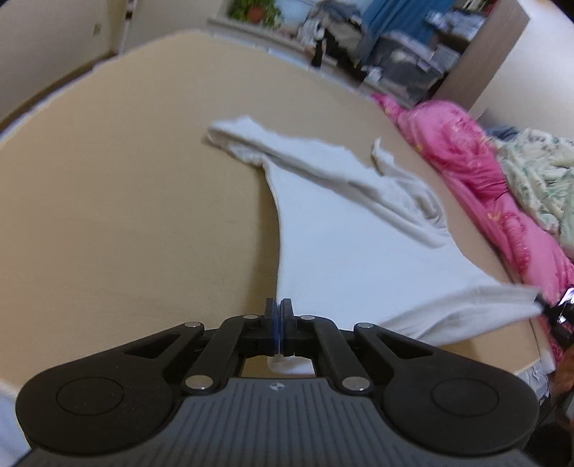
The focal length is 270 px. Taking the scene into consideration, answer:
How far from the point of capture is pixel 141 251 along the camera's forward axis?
27.8 cm

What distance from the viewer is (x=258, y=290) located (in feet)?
1.03

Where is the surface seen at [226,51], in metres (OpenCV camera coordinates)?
(-0.257, -0.858, 0.963)

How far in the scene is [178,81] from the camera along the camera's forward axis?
23.30 inches

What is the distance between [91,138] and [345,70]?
201.6 centimetres

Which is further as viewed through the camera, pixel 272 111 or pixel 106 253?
pixel 272 111

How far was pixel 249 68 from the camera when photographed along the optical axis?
0.87 meters

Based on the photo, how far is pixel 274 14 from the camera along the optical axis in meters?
1.64

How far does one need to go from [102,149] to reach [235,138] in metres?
0.23

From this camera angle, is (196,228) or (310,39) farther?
(310,39)

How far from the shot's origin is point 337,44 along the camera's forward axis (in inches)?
65.89

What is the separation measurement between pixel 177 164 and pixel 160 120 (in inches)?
5.79

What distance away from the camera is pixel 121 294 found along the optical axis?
0.786 ft

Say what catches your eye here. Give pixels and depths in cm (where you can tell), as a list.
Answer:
- pink quilt [477, 172]: 100.3 cm
- white cotton garment [344, 244]

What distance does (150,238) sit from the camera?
0.29 meters

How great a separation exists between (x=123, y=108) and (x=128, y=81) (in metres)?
0.16

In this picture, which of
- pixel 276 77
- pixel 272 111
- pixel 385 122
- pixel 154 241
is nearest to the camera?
pixel 154 241

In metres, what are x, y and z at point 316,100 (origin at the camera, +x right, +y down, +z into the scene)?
(0.127, -0.536, 0.915)
